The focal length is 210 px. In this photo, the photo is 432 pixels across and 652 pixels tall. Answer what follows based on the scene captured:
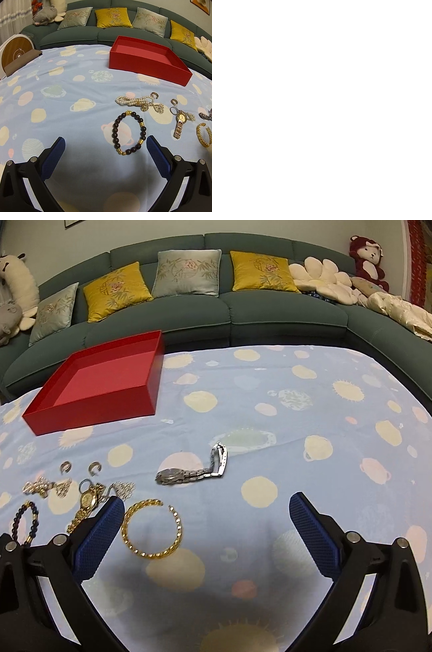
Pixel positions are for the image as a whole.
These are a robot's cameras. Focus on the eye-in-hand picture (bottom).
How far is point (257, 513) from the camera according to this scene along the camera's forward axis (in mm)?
174

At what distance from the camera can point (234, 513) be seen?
17.5 centimetres

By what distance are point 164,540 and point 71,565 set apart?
0.388 ft

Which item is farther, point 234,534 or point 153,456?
point 153,456

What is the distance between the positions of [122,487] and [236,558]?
13.6 cm

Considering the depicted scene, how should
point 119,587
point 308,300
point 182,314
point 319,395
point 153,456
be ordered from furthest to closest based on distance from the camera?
1. point 308,300
2. point 182,314
3. point 319,395
4. point 153,456
5. point 119,587

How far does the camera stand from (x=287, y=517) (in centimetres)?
16.8

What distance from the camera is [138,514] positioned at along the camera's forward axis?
0.578 feet

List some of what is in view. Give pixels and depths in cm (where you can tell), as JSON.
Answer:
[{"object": "silver watch", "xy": [173, 476], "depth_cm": 20.4}, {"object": "green sofa", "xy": [205, 309], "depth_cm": 80.6}, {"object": "gold cuff bangle", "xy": [151, 529]}]

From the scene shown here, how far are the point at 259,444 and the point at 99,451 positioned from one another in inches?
7.85

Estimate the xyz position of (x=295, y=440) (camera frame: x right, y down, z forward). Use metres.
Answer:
(0.094, 0.006, 0.228)

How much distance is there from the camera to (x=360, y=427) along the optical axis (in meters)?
0.24

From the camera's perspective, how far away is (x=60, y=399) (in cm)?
33.0

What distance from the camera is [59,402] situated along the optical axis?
0.32 m

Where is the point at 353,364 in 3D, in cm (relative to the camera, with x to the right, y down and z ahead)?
(31.1, -15.8, 36.6)

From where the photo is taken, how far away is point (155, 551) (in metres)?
0.15

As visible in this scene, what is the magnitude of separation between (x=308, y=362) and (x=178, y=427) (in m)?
0.29

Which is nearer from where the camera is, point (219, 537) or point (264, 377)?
point (219, 537)
